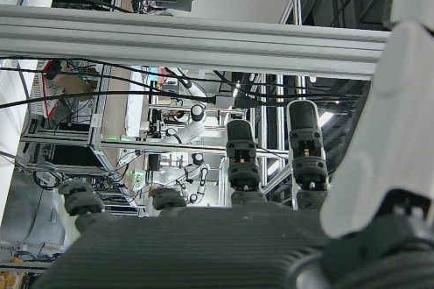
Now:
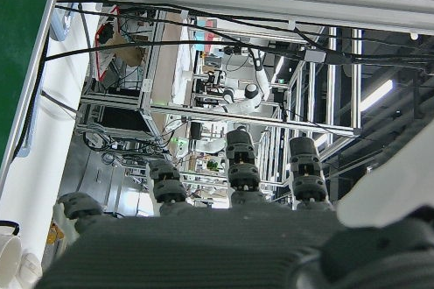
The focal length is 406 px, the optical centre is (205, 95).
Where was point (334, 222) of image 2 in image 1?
on the gripper
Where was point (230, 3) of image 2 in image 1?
[142, 55]
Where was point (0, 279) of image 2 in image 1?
out of view
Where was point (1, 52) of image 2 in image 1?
out of view
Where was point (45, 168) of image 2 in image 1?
out of view
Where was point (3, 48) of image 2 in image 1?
out of view
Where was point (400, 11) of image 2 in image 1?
[298, 58]
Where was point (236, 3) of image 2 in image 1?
[148, 56]
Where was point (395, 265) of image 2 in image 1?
on the gripper
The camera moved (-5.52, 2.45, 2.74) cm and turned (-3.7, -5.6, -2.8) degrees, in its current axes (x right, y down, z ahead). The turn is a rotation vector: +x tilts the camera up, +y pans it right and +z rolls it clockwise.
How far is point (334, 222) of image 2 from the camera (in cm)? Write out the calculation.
In image 1: it moves with the camera, so can't triangulate
Depth ≈ 11.2 cm
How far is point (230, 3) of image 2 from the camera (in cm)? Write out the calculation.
In image 1: (142, 55)
Lens distortion: small
Without the rotation = (142, 55) rotated by (3.7, 5.6, 2.8) degrees = (184, 27)
Shift in x = 184 - 230 = -46 px
Pixels from centre = 184 - 205 = -21 px
Depth = (focal length · move right - pixels from centre · move ahead) / shift = (406 · (-5.52) - (-21) · 2.74) / (-46) = (-2241.12 - (-57.54)) / (-46) = -2183.58 / (-46) = 47.5 cm
